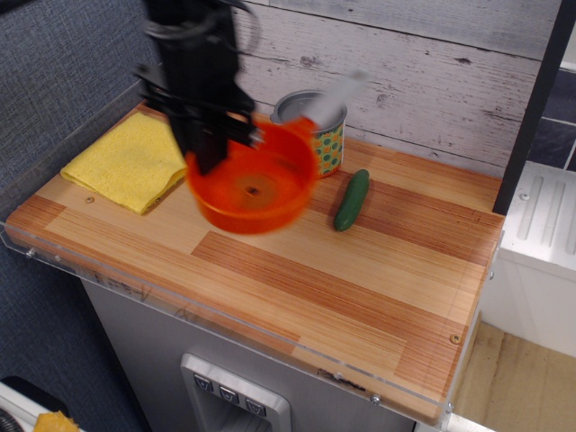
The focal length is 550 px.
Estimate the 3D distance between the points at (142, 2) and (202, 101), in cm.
6.7
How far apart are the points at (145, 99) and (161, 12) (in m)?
0.09
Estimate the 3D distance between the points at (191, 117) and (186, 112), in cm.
0.4
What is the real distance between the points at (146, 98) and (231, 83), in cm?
7.4
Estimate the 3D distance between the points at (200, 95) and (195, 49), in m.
0.03
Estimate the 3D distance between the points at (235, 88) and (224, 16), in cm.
4.4
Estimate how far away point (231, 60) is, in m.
0.36
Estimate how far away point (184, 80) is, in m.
0.34
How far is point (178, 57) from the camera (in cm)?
33.0
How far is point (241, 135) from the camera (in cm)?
35.0
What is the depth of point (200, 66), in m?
0.34
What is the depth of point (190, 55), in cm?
32.8
